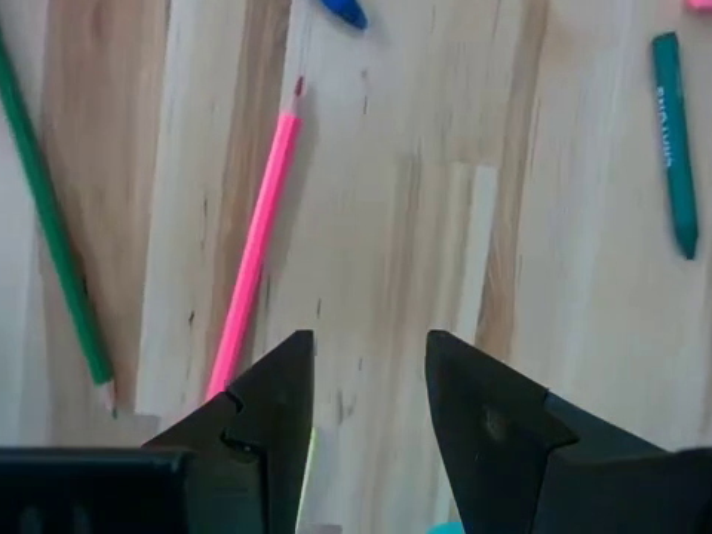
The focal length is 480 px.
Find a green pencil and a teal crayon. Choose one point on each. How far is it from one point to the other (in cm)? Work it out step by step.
Green pencil: at (71, 297), depth ≈ 18.2 cm
Teal crayon: at (672, 111), depth ≈ 18.9 cm
Gap in the image plane ≈ 24.6 cm
Depth gap = 18.9 − 18.2 = 0.7 cm
Straight-line distance = √(gap in the image plane² + depth gap²) = √(24.6² + 0.7²) = 24.6 cm
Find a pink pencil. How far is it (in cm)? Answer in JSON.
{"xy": [287, 132], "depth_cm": 18.1}
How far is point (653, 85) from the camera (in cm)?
19.0
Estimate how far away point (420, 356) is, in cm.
19.5
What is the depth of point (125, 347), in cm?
18.7
